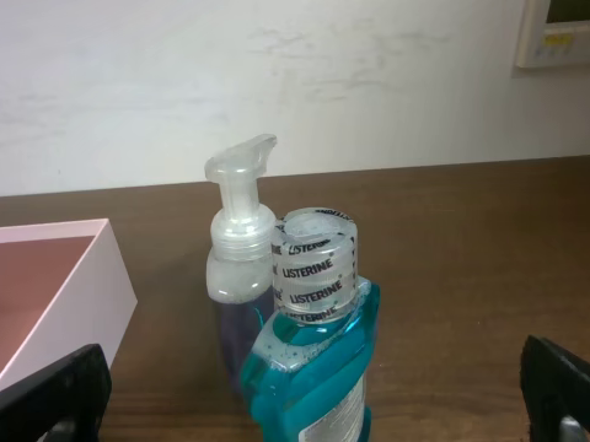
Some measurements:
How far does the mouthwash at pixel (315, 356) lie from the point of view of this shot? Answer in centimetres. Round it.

15 centimeters

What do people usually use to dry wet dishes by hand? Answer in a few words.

A tea towel

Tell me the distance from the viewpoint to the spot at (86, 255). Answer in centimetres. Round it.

29 centimeters

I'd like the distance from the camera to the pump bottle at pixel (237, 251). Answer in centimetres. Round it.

24 centimeters

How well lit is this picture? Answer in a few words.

Well lit, fairly even light

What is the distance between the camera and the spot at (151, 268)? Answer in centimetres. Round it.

43 centimeters

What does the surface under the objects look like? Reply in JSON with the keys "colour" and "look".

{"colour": "dark brown", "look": "wood"}

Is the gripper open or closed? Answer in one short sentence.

The gripper is open, with its two fingers wide apart.

